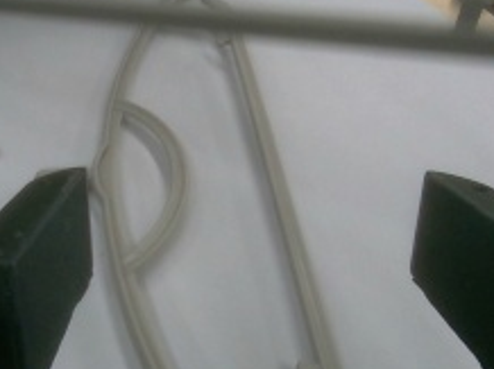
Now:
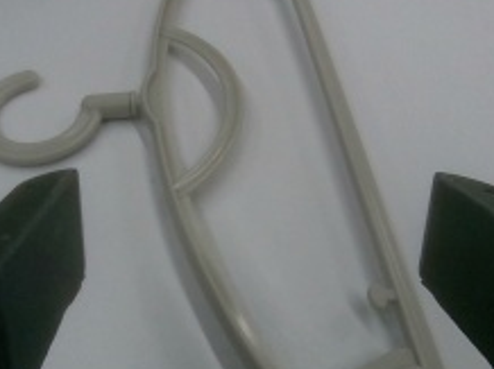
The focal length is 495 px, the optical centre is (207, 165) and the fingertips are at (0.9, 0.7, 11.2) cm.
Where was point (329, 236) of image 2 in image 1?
[264, 310]
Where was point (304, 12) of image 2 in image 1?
[250, 87]
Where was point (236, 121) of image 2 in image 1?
[182, 194]
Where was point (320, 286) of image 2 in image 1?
[254, 360]
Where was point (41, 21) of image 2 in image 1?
out of view
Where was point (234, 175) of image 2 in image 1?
[178, 250]
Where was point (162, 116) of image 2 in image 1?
[111, 189]
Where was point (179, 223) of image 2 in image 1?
[124, 297]
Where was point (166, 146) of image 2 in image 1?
[115, 220]
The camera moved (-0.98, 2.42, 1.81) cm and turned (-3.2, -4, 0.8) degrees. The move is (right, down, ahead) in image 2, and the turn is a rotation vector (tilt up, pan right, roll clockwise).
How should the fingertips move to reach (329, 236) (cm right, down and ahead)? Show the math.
In image 1: (264, 310)
Lens distortion: small
With the camera's turn undone = (264, 310) rotated by (3.2, 4, -0.8) degrees = (300, 281)
Disparity in y = 281 - 236 = 45 px
Pixels from centre = 281 - 165 = 116 px
Depth = (focal length × move down - pixels from centre × move ahead) / disparity = (495 × 2.42 - 116 × 1.81) / 45 = (1197.9 - 209.96) / 45 = 987.94 / 45 = 22.0 cm
Right of the camera = (x - centre x) × depth / focal length = (329 - 207) × 22.0 / 495 = 5.4 cm
Down from the camera = (y - centre y) × depth / focal length = (236 - 165) × 22.0 / 495 = 3.2 cm
Offset = (right, down, depth) - fingertips = (5.4, 3.2, 22.0) - (0.9, 0.7, 11.2) = (4.5, 2.5, 10.8) cm
If I closed now, would that point be between the fingertips? no
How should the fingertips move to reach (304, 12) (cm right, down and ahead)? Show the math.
In image 1: (250, 87)
Lens distortion: small
With the camera's turn undone = (250, 87) rotated by (3.2, 4, -0.8) degrees = (284, 57)
Disparity in y = 57 - 12 = 45 px
Pixels from centre = 57 - 165 = -108 px
Depth = (focal length × move down - pixels from centre × move ahead) / disparity = (495 × 2.42 - (-108) × 1.81) / 45 = (1197.9 - (-195.48)) / 45 = 1393.38 / 45 = 31.0 cm
Right of the camera = (x - centre x) × depth / focal length = (304 - 207) × 31.0 / 495 = 6.1 cm
Down from the camera = (y - centre y) × depth / focal length = (12 - 165) × 31.0 / 495 = -9.6 cm
Offset = (right, down, depth) - fingertips = (6.1, -9.6, 31.0) - (0.9, 0.7, 11.2) = (5.2, -10.3, 19.8) cm
If I closed now, would that point be between the fingertips? no
